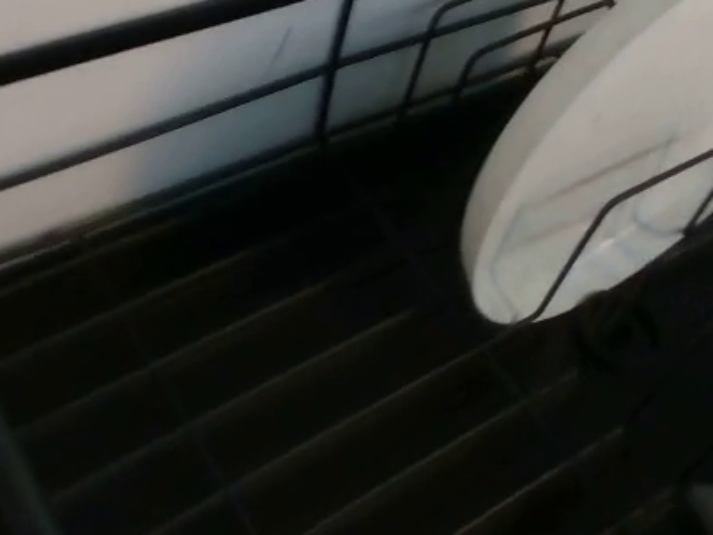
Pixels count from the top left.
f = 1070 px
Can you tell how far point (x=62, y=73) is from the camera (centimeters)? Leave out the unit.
41.9
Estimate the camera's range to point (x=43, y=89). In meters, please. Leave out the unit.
0.419
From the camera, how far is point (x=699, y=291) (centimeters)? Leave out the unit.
53.2
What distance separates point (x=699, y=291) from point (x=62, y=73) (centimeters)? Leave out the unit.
31.6
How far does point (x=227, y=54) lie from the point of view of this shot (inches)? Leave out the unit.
18.3
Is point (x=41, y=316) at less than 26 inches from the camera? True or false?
True
